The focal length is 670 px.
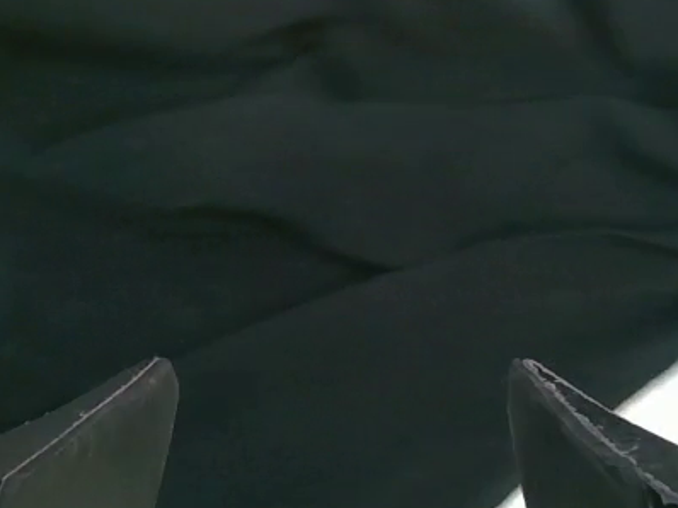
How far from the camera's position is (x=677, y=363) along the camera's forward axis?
280mm

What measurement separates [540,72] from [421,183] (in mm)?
77

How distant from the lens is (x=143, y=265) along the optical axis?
0.228 metres

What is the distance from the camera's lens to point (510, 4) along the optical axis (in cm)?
26.5

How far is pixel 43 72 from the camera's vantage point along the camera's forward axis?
22.0 cm

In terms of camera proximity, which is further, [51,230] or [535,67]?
[535,67]

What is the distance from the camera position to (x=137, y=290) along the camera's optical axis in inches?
8.96

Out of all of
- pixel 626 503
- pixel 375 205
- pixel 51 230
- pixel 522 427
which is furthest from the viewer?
pixel 375 205

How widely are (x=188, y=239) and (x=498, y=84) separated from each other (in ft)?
0.453

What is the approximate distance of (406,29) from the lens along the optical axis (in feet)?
0.831

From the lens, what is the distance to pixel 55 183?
204mm

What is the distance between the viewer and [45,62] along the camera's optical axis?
219 millimetres

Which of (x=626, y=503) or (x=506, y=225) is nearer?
(x=626, y=503)

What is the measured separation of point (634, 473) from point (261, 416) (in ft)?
0.561

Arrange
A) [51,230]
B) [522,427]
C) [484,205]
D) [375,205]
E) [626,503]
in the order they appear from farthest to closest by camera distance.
[484,205]
[375,205]
[51,230]
[522,427]
[626,503]

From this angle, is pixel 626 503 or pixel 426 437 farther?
pixel 426 437

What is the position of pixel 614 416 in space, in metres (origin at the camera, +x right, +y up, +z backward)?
(0.045, -0.027, -0.106)

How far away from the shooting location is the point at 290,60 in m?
0.239

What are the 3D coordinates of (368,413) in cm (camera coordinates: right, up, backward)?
(1.1, -6.0, -25.0)

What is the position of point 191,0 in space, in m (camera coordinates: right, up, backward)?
(-0.046, 0.080, -0.213)

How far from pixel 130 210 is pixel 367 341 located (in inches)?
3.75

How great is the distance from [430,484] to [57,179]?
0.174 m
